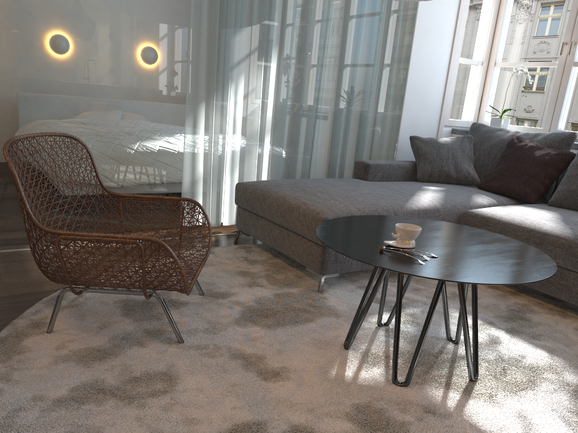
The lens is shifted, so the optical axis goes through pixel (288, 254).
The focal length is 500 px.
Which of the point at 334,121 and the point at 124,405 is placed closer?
the point at 124,405

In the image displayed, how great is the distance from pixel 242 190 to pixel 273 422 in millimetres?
1831

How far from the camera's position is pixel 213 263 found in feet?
9.27

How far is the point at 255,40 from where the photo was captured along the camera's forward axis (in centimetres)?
316

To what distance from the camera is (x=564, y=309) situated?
8.52ft

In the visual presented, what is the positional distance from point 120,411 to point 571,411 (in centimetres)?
146

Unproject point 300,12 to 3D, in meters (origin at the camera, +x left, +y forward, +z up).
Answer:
(-0.07, 3.26, 1.58)

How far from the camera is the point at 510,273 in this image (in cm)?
155

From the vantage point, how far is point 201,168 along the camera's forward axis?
127 inches

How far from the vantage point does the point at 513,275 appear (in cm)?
154

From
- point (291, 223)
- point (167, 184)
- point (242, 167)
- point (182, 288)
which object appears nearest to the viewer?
point (182, 288)

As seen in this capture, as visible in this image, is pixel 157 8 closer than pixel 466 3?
Yes

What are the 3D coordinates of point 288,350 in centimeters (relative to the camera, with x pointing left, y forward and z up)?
(0, 191, -37)

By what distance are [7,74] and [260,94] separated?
1.46 metres

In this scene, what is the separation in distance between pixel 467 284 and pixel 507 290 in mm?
1026

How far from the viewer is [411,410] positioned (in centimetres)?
161

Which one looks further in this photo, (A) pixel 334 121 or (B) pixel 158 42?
(A) pixel 334 121

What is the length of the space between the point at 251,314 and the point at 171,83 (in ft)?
5.16

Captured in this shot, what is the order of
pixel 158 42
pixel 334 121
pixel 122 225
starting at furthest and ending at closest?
pixel 334 121 → pixel 158 42 → pixel 122 225

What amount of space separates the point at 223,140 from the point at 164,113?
1.38 ft

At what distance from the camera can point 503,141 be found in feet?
11.8

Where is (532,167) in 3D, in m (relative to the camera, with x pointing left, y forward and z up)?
(-1.58, 3.24, 0.56)

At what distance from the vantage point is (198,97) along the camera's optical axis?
307 centimetres
